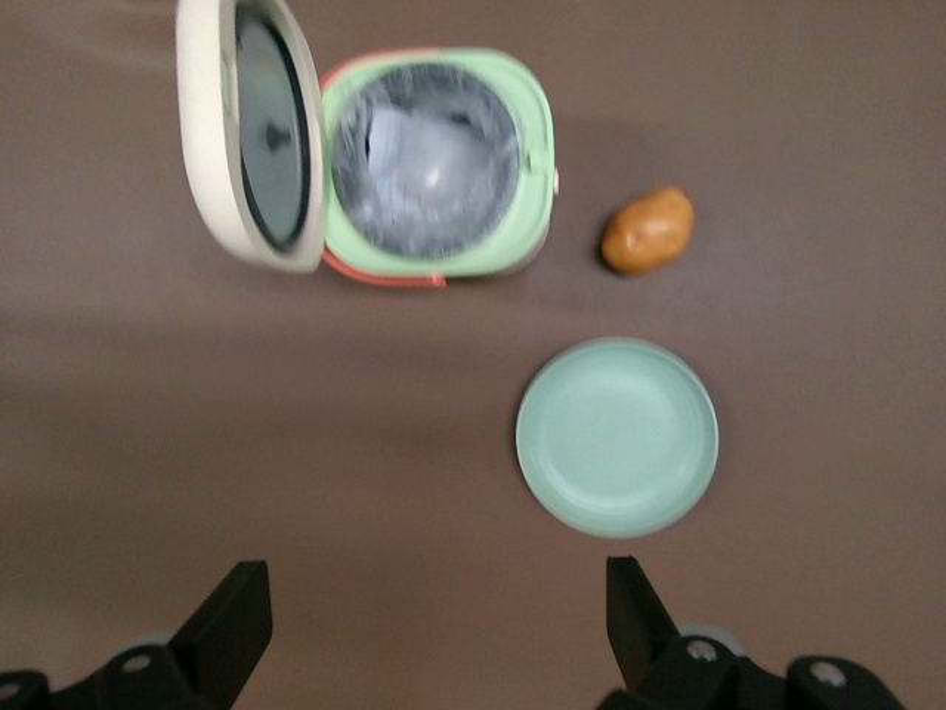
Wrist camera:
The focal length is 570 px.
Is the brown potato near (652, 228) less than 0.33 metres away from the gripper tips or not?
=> Nope
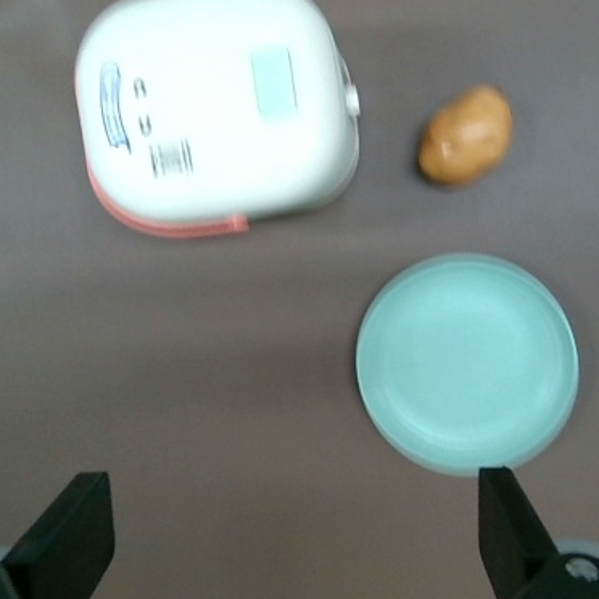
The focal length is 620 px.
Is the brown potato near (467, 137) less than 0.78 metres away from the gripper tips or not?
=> Yep
